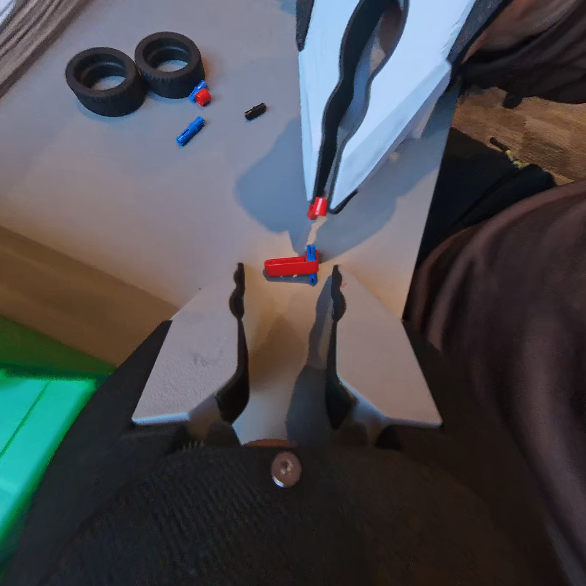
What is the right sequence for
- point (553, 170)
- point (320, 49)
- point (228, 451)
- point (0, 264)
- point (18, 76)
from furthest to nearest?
point (553, 170), point (18, 76), point (0, 264), point (320, 49), point (228, 451)

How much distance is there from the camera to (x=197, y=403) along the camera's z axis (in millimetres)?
65

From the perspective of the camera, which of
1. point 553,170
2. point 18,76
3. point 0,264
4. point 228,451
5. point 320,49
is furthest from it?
point 553,170

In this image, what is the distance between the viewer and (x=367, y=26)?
0.107m

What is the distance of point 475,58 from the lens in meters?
0.178

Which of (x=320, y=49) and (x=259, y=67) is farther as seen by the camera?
(x=259, y=67)

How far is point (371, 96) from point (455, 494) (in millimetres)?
127

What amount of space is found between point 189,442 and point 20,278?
152 millimetres

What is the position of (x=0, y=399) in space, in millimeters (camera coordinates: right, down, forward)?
(-144, 53, 124)

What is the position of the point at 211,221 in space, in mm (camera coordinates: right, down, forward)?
(-51, -45, 159)

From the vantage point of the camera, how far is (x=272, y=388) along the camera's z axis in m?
0.141

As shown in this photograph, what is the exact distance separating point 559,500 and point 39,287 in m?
0.287

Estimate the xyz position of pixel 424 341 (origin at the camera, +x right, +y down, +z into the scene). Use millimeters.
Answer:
(43, 16, 84)

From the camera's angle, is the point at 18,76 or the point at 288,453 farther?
the point at 18,76

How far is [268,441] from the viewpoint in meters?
0.134

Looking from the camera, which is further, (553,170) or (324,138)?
(553,170)

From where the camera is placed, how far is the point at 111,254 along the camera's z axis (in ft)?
0.485

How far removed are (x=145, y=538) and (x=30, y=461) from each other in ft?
0.232

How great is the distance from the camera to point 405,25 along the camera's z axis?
0.092 meters

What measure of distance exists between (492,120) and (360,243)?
4.725ft

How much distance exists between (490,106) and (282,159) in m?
1.485

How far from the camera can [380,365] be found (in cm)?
7.7

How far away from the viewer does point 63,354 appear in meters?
0.104
